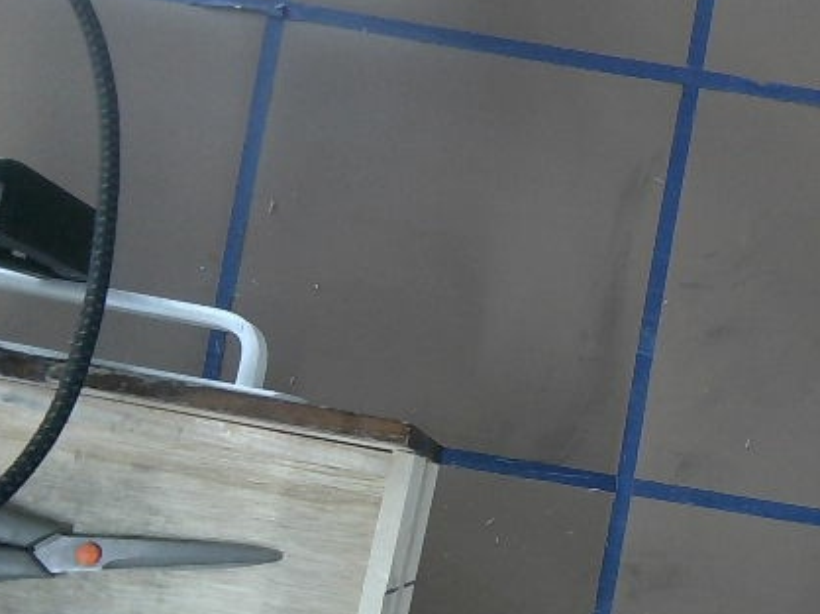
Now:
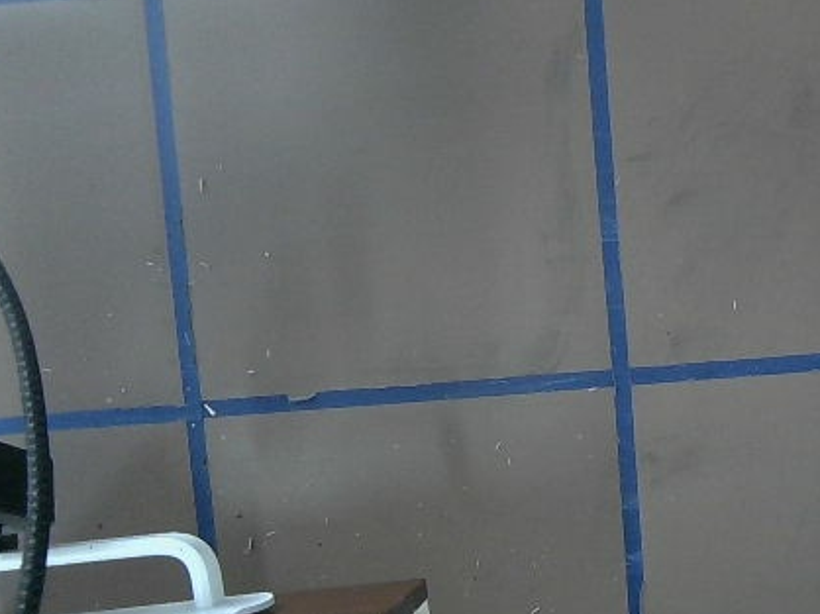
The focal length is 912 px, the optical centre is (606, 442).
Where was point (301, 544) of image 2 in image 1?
hidden
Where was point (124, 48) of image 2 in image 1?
[234, 64]
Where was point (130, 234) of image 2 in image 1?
[190, 235]
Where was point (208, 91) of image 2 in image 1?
[303, 123]
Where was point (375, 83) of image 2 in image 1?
[461, 155]
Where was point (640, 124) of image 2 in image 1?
[699, 255]
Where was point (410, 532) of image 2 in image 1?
hidden
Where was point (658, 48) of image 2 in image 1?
[732, 190]
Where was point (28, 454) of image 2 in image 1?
moved
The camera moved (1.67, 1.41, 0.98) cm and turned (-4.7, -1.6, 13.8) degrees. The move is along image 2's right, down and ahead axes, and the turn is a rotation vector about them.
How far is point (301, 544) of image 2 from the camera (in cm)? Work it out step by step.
Match in image 1: hidden, so can't triangulate
Depth ~ 52.4 cm
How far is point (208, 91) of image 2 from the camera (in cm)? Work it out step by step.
Match in image 1: (303, 123)
Lens distortion: small
Without the rotation = (303, 123) rotated by (4.7, 1.6, -13.8) degrees = (245, 122)
Parallax in x = 245 - 208 = 37 px
Pixels from centre = 245 - 606 = -361 px
Depth = (focal length * move right - pixels from centre * move ahead) / parallax = (912 * 1.67 - (-361) * 0.98) / 37 = (1523.04 - (-353.78)) / 37 = 1876.82 / 37 = 50.7 cm
